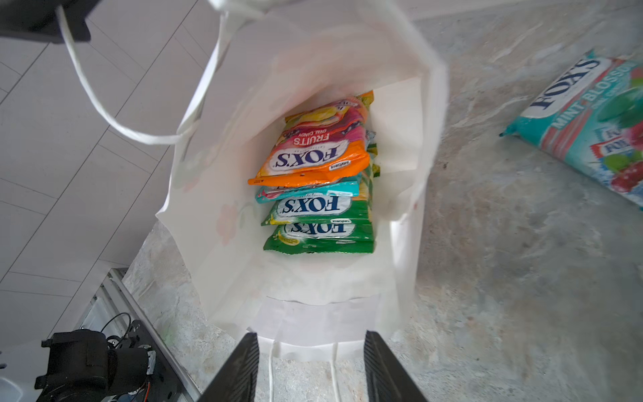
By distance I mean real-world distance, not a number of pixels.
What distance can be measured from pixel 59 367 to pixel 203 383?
7.17 inches

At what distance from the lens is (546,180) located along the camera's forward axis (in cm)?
25.2

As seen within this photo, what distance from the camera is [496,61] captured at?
33.1 centimetres

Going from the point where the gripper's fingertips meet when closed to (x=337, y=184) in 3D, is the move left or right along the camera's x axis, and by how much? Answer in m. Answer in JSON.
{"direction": "right", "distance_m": 0.031}

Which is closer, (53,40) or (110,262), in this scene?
(53,40)

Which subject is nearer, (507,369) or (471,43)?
(507,369)

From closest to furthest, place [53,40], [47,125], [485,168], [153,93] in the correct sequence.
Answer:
[53,40] → [485,168] → [47,125] → [153,93]

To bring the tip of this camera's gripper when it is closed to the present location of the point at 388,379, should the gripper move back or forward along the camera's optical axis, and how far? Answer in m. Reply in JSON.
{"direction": "back", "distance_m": 0.028}

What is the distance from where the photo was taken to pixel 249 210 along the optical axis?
27.4 centimetres

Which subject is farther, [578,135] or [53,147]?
[53,147]

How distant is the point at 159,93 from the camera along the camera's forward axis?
57.8 cm

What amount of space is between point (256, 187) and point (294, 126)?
92 millimetres

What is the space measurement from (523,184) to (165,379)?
58.1 centimetres

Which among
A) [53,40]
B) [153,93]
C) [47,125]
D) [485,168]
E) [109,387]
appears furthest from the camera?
[153,93]

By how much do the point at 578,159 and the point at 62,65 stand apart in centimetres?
82.3

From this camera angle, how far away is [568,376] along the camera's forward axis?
7.69 inches

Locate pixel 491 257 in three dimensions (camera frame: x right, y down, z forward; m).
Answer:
(0.201, 0.043, 0.249)

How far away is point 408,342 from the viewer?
255 millimetres

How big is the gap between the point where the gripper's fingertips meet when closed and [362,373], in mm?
218

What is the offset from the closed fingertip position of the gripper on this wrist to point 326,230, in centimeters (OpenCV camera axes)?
(2.1, -3.4, 18.5)

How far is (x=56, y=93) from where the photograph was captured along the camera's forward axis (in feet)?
1.48

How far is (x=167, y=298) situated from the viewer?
46.6 centimetres

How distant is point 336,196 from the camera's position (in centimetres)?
26.5

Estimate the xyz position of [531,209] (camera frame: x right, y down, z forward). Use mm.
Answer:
(245, -8, 249)

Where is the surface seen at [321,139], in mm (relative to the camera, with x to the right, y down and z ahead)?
(13, -84, 264)

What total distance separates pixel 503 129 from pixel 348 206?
23.2cm

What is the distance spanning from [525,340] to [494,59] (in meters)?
0.35
